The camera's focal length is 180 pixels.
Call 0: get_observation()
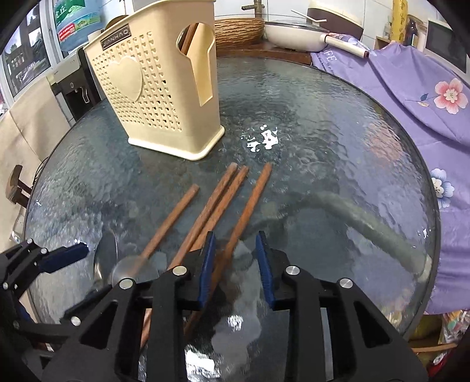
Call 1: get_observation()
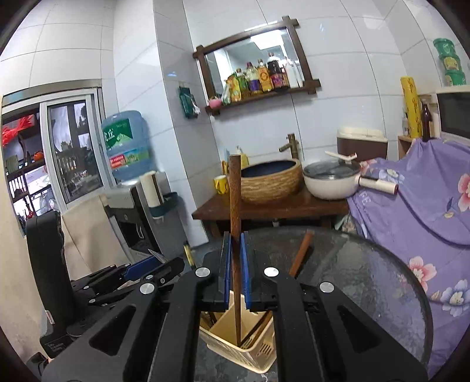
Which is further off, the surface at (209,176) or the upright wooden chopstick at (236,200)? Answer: The surface at (209,176).
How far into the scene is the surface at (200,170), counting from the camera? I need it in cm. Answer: Around 110.3 cm.
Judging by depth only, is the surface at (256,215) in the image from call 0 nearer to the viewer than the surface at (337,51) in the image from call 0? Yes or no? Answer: Yes.
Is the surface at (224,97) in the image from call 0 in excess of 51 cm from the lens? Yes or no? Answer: No.
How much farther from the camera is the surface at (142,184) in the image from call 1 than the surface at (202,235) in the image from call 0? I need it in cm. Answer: 69.8 cm.
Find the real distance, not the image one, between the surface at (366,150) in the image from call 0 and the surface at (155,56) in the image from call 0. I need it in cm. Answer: Around 24.9 cm.
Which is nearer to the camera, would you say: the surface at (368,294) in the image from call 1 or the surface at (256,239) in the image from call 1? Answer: The surface at (368,294) in the image from call 1.
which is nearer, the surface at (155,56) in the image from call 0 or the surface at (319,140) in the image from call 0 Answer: The surface at (155,56) in the image from call 0.
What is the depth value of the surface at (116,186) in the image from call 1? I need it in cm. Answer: Around 96.5 cm.
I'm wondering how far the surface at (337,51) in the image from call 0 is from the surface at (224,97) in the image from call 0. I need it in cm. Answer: Around 59.0 cm.
